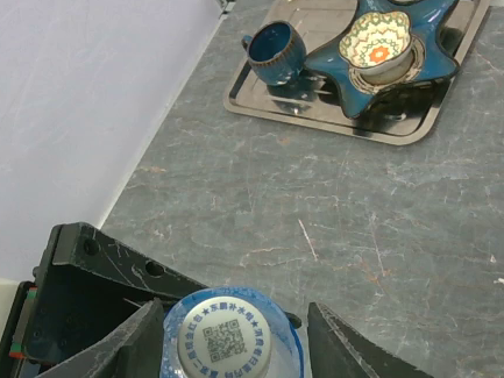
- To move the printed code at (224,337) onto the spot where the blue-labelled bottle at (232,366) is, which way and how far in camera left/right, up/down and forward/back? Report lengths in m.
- right by 0.003 m; down by 0.009 m; back by 0.004 m
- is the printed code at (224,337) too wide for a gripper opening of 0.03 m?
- no
